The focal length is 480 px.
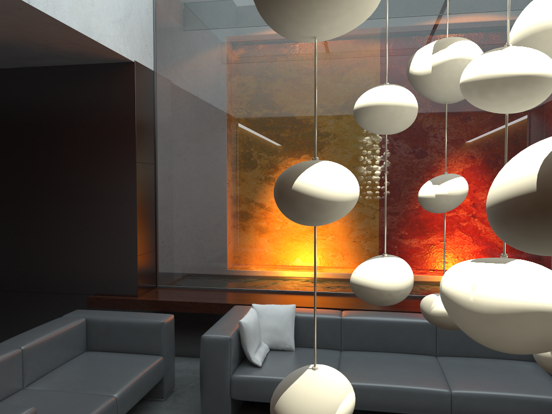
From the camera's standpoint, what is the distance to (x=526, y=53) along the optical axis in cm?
40

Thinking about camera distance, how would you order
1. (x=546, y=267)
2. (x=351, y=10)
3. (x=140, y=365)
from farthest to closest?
(x=546, y=267)
(x=140, y=365)
(x=351, y=10)

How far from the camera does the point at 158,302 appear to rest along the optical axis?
4.79 meters

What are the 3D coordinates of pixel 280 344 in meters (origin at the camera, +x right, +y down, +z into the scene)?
(0.04, 1.12, 3.89)

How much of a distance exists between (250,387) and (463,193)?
3001 mm

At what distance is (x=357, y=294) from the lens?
0.59 metres

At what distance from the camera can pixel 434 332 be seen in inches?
151

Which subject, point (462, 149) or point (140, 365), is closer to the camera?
point (140, 365)

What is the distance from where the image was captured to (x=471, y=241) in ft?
15.7

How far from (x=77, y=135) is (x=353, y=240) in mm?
3072

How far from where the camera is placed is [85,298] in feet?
16.6

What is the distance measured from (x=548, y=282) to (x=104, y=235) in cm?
500

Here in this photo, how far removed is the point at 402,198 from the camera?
4881 mm

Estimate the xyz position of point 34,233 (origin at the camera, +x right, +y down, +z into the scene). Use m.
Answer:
(-2.58, 0.28, 5.11)

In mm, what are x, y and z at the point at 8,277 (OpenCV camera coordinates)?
(-2897, 763, 5185)

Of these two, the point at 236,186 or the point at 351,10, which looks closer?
the point at 351,10

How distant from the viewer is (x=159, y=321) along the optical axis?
3843 mm

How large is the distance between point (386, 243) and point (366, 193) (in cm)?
56

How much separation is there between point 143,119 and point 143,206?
0.91m

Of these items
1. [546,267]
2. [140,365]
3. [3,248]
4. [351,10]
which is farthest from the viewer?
[3,248]

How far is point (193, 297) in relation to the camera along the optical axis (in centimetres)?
490

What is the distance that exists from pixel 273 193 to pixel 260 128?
28.0 inches
